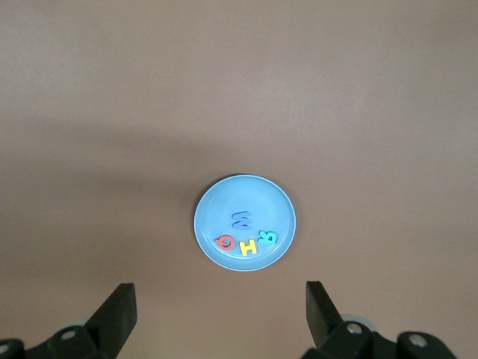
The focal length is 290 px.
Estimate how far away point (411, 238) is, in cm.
59.7
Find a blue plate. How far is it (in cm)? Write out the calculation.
Location: (244, 217)
Endpoints: (194, 223), (295, 223)
Apparent size = 295 - 194 = 101 px
Real size ≈ 19.6 cm
Depth = focal length * real size / apparent size = 290 * 19.6 / 101 = 56.3 cm
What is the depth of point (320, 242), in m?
0.596
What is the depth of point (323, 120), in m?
0.545
